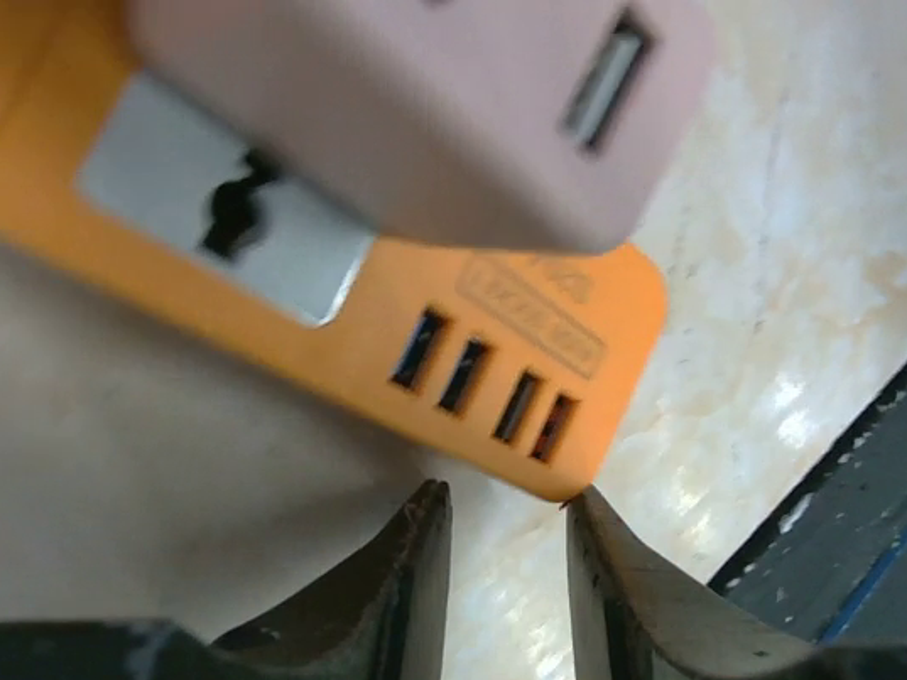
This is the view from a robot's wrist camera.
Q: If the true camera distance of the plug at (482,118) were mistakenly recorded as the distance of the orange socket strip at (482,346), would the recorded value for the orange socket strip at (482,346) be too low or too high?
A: too low
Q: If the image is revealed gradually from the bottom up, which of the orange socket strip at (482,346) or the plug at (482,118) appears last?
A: the plug
